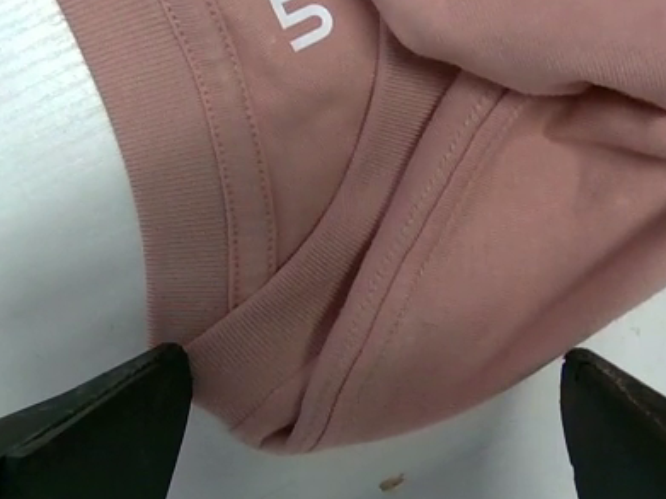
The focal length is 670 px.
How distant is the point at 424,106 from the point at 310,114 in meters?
0.03

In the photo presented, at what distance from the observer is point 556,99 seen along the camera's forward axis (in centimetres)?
14.2

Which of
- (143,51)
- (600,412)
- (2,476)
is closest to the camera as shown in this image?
(2,476)

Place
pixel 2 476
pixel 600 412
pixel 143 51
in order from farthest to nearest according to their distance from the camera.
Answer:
pixel 143 51 → pixel 600 412 → pixel 2 476

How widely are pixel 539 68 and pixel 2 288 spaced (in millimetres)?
118

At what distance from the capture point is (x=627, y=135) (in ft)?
0.45

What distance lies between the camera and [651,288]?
0.15m

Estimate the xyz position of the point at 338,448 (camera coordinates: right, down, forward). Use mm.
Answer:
(1, 50, 166)

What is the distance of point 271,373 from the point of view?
5.96 inches

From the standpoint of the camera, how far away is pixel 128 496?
0.388 ft

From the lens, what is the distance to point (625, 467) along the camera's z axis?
0.329ft

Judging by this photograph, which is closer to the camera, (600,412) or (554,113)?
(600,412)

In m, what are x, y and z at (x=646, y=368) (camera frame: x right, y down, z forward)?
(0.085, 0.032, 0.173)

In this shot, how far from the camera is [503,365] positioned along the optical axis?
0.503 feet

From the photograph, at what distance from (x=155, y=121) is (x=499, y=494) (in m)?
0.13

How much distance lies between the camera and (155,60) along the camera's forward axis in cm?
13.7

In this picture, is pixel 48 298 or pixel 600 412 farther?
pixel 48 298

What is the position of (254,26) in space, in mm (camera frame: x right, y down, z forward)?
(-15, -44, 138)

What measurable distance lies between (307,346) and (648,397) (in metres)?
0.07

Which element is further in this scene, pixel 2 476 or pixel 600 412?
pixel 600 412

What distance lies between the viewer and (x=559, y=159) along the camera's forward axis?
0.485ft

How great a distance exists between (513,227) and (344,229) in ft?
0.12

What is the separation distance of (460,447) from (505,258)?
5.5 cm
